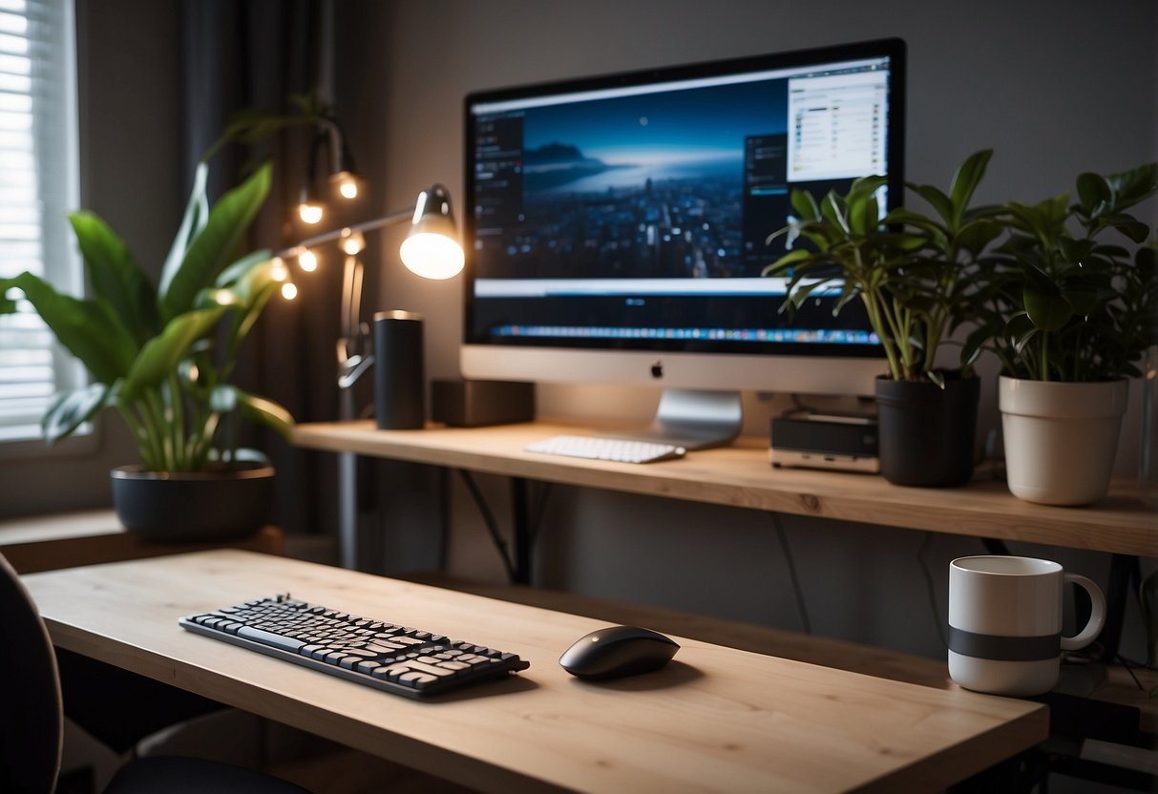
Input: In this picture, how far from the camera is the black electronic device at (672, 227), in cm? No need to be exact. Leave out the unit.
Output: 235
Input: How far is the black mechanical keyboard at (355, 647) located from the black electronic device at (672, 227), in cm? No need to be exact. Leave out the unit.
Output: 86
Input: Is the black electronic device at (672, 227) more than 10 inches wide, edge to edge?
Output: yep
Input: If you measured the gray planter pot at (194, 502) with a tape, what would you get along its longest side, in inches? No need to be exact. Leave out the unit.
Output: 9
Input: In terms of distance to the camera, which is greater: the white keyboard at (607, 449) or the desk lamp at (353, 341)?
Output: desk lamp
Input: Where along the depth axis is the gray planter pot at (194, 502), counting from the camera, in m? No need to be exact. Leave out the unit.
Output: 2.46
